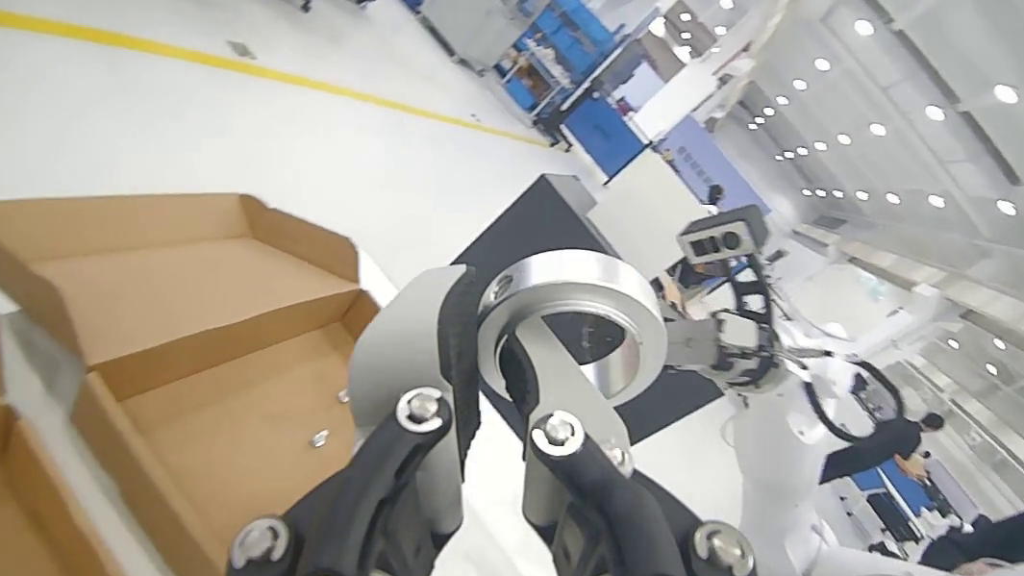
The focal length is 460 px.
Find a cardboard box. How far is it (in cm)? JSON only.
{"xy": [214, 319], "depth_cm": 42.2}
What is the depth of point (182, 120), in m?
1.702
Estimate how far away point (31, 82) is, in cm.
129.7
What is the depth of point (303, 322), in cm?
54.0
